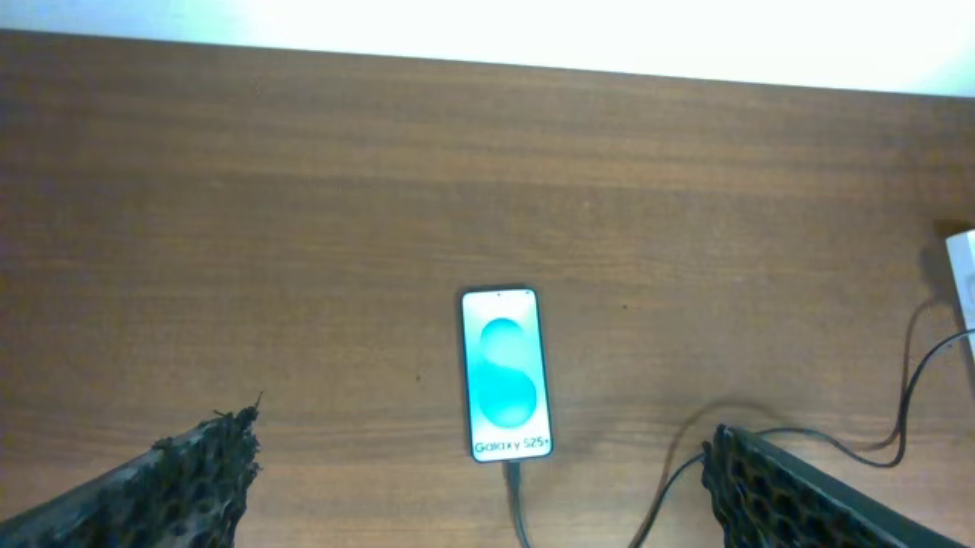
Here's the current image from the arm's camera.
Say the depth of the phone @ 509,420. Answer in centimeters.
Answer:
I'd say 46.1 cm.
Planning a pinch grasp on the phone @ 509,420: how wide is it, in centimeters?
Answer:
It measures about 7.7 cm.
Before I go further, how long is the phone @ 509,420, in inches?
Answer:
Estimated 6.3 in.
